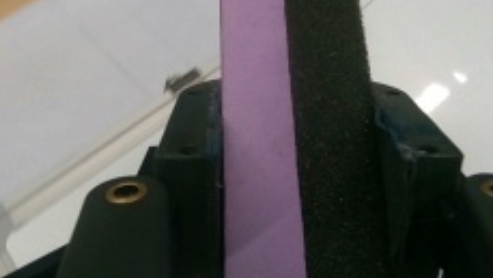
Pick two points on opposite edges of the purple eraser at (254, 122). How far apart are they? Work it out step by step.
True size ≈ 1.4 cm
Opposite edges: (225, 124), (294, 121)
Size in pixels = √((294 − 225)² + (124 − 121)²) = 69 px
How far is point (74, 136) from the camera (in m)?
0.25
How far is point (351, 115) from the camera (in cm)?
9.6
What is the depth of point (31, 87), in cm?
27.0
